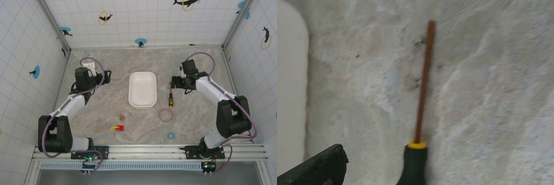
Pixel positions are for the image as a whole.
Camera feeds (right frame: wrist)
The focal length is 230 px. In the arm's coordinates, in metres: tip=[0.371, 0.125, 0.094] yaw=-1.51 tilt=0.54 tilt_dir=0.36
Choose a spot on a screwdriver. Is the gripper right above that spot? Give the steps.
Screwdriver: at (421, 108)
Going straight down, the gripper lands at: (471, 122)
Offset right in the picture ≈ -0.040 m
Offset up in the picture ≈ 0.011 m
Picture right, in the arm's axes = (cos(yaw), sin(yaw)) = (cos(-1.51), sin(-1.51)) = (0.061, -0.998)
Picture up, in the arm's axes = (-sin(yaw), cos(yaw)) = (0.998, 0.061)
Move = offset right × picture right + offset up × picture up = -0.040 × (0.061, -0.998) + 0.011 × (0.998, 0.061) = (0.009, 0.041) m
Goal = tip + move = (0.371, 0.125) + (0.009, 0.041) = (0.380, 0.166) m
Distance to move = √(0.009² + 0.041²) = 0.042 m
Lined up (within 0.02 m)? 0.042 ≥ 0.02, so no
